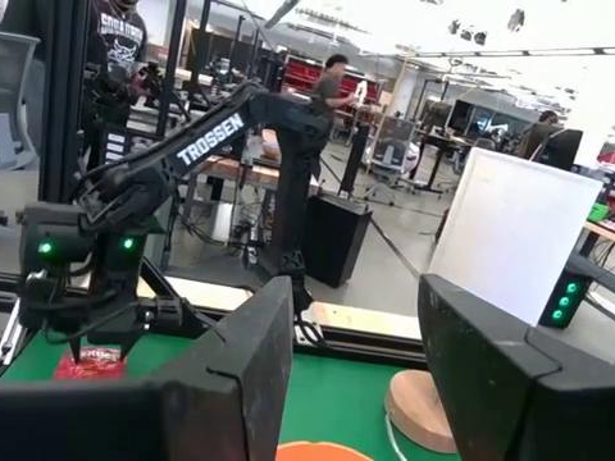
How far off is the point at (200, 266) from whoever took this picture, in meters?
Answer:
Approximately 2.332 meters.
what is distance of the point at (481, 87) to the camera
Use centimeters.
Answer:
Approximately 479.3 centimeters.
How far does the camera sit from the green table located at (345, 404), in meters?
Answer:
Approximately 0.631 meters.
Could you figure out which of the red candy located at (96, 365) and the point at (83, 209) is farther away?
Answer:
The red candy located at (96, 365).
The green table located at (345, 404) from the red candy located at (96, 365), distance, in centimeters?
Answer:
Approximately 35.6 centimeters.
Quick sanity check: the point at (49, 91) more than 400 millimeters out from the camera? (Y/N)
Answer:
Y.
